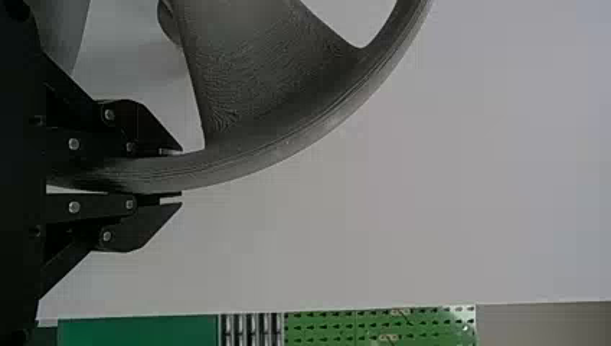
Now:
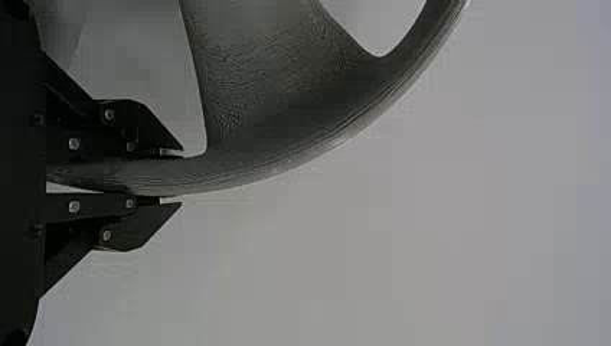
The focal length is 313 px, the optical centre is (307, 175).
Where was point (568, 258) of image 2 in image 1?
[468, 195]
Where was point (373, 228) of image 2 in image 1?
[338, 198]
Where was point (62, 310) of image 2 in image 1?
[146, 291]
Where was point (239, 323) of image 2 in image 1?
[264, 278]
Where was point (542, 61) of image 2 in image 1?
[421, 75]
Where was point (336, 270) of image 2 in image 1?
[320, 230]
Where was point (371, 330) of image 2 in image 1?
[351, 267]
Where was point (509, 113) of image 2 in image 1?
[408, 110]
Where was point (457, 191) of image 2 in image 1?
[386, 164]
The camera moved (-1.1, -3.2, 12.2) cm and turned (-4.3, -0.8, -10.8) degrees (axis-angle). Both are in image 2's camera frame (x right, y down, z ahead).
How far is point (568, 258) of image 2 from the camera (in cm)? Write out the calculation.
Same point in image 1: (468, 195)
Lens distortion: small
With the camera's turn undone = (468, 195) rotated by (4.3, 0.8, 10.8) degrees = (468, 202)
Parallax in x = 468 - 568 = -100 px
Pixels from centre = 468 - 307 = 161 px
Depth = (focal length * move right - pixels from centre * move ahead) / parallax = (313 * (-1.1) - 161 * 12.2) / (-100) = (-344.3 - 1964.2) / (-100) = -2308.5 / (-100) = 23.1 cm
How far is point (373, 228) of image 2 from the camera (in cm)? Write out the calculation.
Same point in image 1: (338, 198)
Lens distortion: small
With the camera's turn undone = (338, 198) rotated by (4.3, 0.8, 10.8) degrees = (340, 180)
Parallax in y = 180 - 228 = -48 px
Pixels from centre = 180 - 175 = 5 px
Depth = (focal length * move down - pixels from centre * move ahead) / parallax = (313 * (-3.2) - 5 * 12.2) / (-48) = (-1001.6 - 61) / (-48) = -1062.6 / (-48) = 22.1 cm
